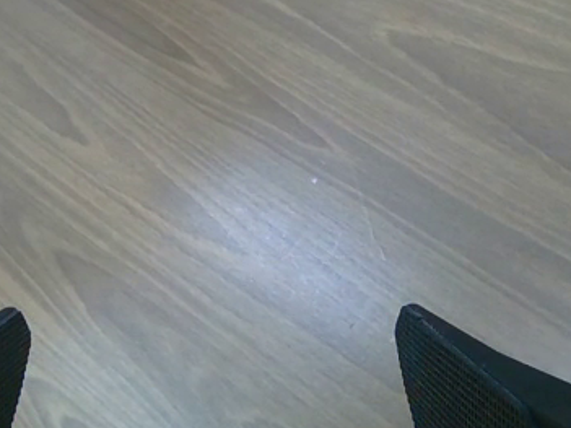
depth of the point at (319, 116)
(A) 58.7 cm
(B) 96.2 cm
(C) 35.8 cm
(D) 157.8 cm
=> (C) 35.8 cm
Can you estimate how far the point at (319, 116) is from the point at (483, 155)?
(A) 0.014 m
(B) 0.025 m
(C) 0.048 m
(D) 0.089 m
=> (D) 0.089 m
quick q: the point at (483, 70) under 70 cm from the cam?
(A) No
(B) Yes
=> (B) Yes
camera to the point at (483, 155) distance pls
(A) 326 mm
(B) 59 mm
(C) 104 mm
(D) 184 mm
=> (A) 326 mm
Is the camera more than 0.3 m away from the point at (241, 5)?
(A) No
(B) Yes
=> (B) Yes
